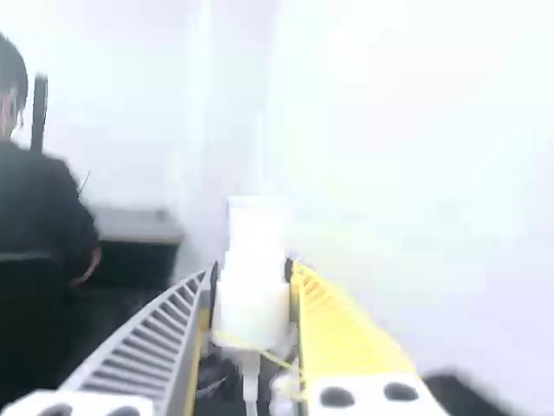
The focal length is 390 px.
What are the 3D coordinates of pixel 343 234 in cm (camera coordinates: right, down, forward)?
(14.2, 5.7, 72.0)

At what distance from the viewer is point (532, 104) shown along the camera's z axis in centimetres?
47.8

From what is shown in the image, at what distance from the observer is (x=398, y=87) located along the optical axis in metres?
0.64

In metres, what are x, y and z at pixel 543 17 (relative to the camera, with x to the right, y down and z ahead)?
(0.325, -0.217, 0.457)

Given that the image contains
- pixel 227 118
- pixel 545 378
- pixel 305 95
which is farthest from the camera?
pixel 227 118

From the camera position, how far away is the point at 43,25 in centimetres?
112.9

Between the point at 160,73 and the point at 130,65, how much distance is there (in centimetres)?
9.1

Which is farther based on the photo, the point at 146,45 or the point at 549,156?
the point at 146,45

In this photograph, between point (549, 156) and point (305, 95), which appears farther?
point (305, 95)

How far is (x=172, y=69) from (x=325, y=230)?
0.78 m

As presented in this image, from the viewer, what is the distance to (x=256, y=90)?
0.97m

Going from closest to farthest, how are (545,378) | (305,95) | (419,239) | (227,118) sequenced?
1. (545,378)
2. (419,239)
3. (305,95)
4. (227,118)

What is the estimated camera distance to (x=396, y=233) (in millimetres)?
626

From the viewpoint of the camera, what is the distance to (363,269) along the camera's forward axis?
67.5 cm

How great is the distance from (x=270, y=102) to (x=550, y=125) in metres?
0.59

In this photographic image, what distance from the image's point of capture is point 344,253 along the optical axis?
2.351 ft

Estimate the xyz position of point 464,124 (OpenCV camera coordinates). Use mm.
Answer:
(275, -109, 548)

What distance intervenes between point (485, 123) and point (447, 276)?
0.697 feet

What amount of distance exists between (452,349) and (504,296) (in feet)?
0.35

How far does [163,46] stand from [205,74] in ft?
0.61

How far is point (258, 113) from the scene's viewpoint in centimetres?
97.0

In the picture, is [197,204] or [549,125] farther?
[197,204]

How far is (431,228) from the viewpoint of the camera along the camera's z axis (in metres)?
0.58
